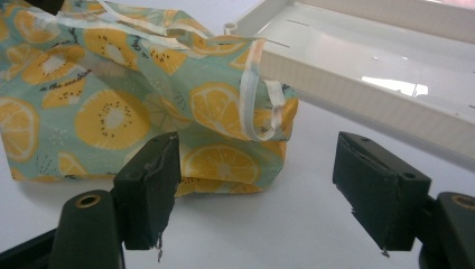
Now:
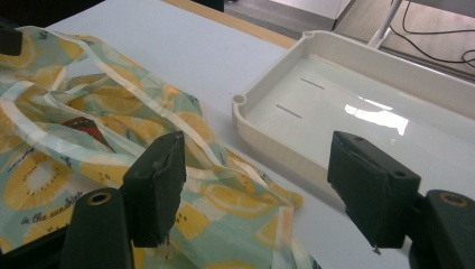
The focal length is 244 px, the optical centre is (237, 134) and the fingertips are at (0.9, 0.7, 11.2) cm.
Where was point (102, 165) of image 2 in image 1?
[101, 29]
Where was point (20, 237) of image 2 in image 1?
[40, 98]
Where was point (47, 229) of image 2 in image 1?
[63, 93]
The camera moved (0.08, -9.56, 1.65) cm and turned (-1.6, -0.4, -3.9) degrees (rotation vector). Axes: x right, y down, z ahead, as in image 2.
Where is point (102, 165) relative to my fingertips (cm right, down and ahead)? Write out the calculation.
In image 1: (101, 29)
Lens distortion: small
With the camera's turn undone = (101, 29) rotated by (1.6, 0.4, 3.9) degrees = (109, 12)
Disparity in y = 12 - 165 = -153 px
Pixels from centre = 12 - 134 = -122 px
Depth = (focal length * move down - pixels from centre * move ahead) / disparity = (244 * (-9.56) - (-122) * 1.65) / (-153) = (-2332.64 - (-201.3)) / (-153) = -2131.34 / (-153) = 13.9 cm
Right of the camera = (x - centre x) * depth / focal length = (102 - 237) * 13.9 / 244 = -7.7 cm
Down from the camera = (y - centre y) * depth / focal length = (165 - 134) * 13.9 / 244 = 1.8 cm
From the fingertips = (right, down, depth) - fingertips = (-7.7, 1.8, 13.9) - (0.9, 0.7, 11.2) = (-8.6, 1.1, 2.7) cm
Would closing now pinch that exact spot? no
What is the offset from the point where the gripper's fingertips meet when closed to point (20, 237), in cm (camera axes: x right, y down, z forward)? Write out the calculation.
In image 1: (40, 98)
Lens distortion: small
With the camera's turn undone = (40, 98) rotated by (1.6, 0.4, 3.9) degrees = (45, 78)
Disparity in y = 78 - 237 = -159 px
Pixels from centre = 78 - 134 = -56 px
Depth = (focal length * move down - pixels from centre * move ahead) / disparity = (244 * (-9.56) - (-56) * 1.65) / (-159) = (-2332.64 - (-92.4)) / (-159) = -2240.24 / (-159) = 14.1 cm
Right of the camera = (x - centre x) * depth / focal length = (20 - 237) * 14.1 / 244 = -12.5 cm
Down from the camera = (y - centre y) * depth / focal length = (237 - 134) * 14.1 / 244 = 6.0 cm
From the fingertips = (right, down, depth) - fingertips = (-12.5, 6.0, 14.1) - (0.9, 0.7, 11.2) = (-13.4, 5.3, 2.9) cm
Would closing now pinch that exact spot? no
